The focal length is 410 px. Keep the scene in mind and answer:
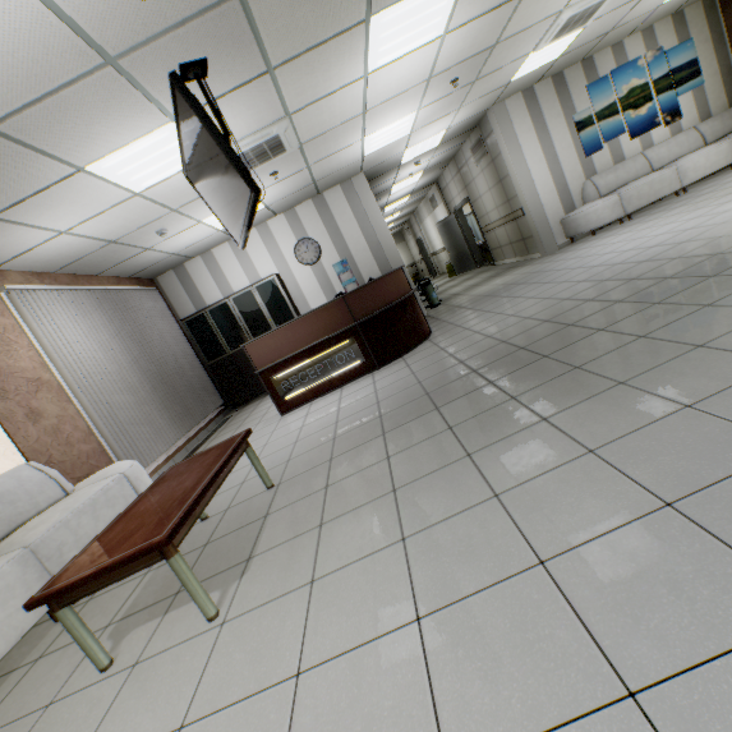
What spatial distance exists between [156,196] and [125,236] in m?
1.19

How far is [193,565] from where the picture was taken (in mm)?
2826

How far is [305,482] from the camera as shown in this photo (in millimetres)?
3272

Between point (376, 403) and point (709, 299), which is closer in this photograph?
point (709, 299)

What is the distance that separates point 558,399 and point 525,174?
25.8 ft

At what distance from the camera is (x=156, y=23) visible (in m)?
2.80

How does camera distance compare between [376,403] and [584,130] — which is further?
[584,130]

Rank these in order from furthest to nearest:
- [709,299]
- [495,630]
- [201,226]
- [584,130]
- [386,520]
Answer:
[584,130]
[201,226]
[709,299]
[386,520]
[495,630]

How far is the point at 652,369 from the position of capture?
2.35 metres

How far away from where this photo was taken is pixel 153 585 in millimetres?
2823

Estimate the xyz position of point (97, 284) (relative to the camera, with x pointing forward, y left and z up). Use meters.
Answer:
(7.00, 4.45, 1.35)

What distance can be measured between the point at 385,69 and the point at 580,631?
564 centimetres

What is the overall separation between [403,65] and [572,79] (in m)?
5.69

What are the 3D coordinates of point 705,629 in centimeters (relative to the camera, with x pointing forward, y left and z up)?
(102, -89, -69)

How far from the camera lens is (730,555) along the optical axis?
1.16 meters

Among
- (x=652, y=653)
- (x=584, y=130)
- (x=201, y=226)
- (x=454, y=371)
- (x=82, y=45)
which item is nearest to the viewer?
(x=652, y=653)

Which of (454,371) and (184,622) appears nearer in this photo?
(184,622)

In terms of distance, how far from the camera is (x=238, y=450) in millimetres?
3096

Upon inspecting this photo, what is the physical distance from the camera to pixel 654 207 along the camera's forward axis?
8.25 metres

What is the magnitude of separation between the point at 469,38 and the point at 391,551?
597 centimetres

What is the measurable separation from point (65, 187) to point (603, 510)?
518 centimetres

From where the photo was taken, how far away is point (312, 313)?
5.85 metres

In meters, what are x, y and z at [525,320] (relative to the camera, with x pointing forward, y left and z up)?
(4.75, -1.88, 0.53)
